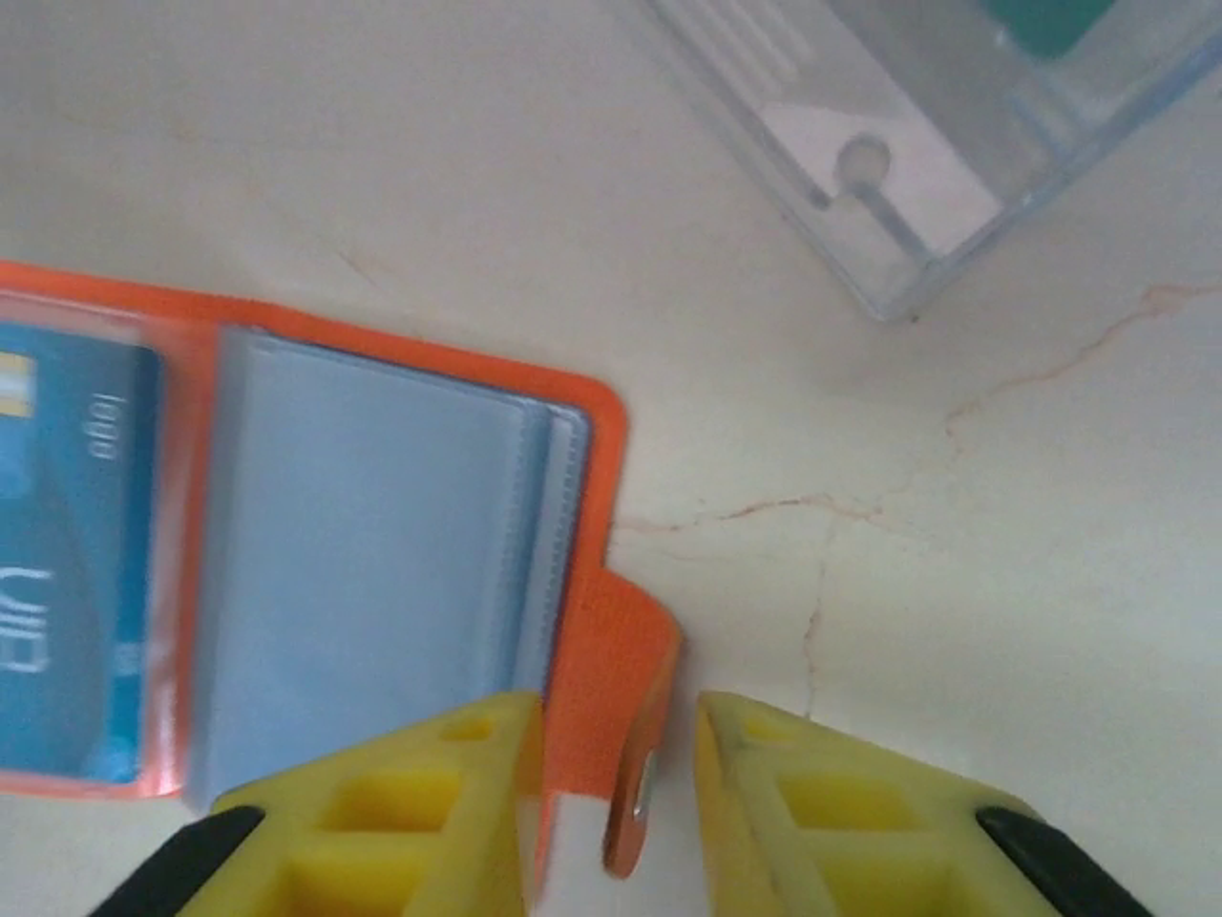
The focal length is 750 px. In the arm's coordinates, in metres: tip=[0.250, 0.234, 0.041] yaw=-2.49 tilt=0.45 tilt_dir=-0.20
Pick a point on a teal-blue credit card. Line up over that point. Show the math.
Teal-blue credit card: at (79, 392)
Going straight down, the gripper lands at: (670, 647)
Gap right in the image ≈ -0.101 m
Gap up in the image ≈ 0.038 m
Image right, in the arm's axes = (cos(yaw), sin(yaw)) = (cos(-2.49), sin(-2.49)) = (-0.795, -0.606)
Image up, in the arm's axes = (-sin(yaw), cos(yaw)) = (0.606, -0.795)
Move = gap right · image right + gap up · image up = -0.101 · (-0.795, -0.606) + 0.038 · (0.606, -0.795) = (0.103, 0.031) m
New position = tip + move = (0.250, 0.234) + (0.103, 0.031) = (0.353, 0.265) m
Distance to move = √(0.103² + 0.031²) = 0.108 m
Lined up already (within 0.02 m)? 0.108 ≥ 0.02, so no
